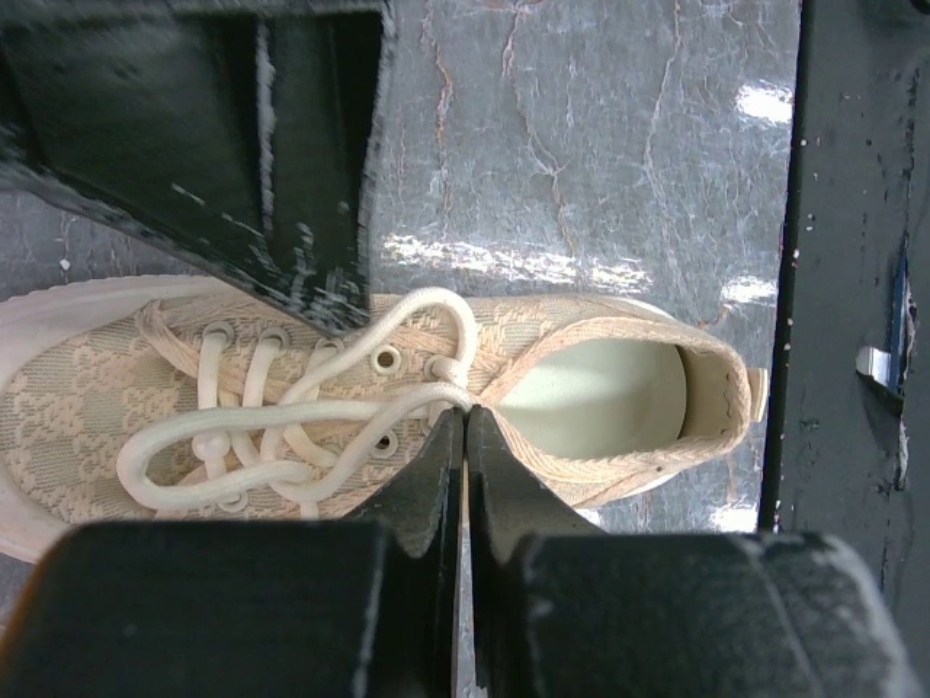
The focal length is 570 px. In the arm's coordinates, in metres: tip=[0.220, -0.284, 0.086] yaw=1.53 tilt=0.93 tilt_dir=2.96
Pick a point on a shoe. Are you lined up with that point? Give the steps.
Shoe: at (89, 394)
Going straight down, the gripper lands at: (432, 406)
Error right in the picture ≈ -0.103 m
Error up in the picture ≈ 0.007 m
Picture right, in the arm's axes = (cos(yaw), sin(yaw)) = (cos(1.53), sin(1.53)) = (0.041, 0.999)
Picture up, in the arm's axes = (-sin(yaw), cos(yaw)) = (-0.999, 0.041)
Move = error right × picture right + error up × picture up = -0.103 × (0.041, 0.999) + 0.007 × (-0.999, 0.041) = (-0.011, -0.103) m
New position = tip + move = (0.220, -0.284) + (-0.011, -0.103) = (0.209, -0.387) m
Length of the move = √((-0.011)² + (-0.103)²) = 0.104 m
Lined up (within 0.02 m)? 0.104 ≥ 0.02, so no
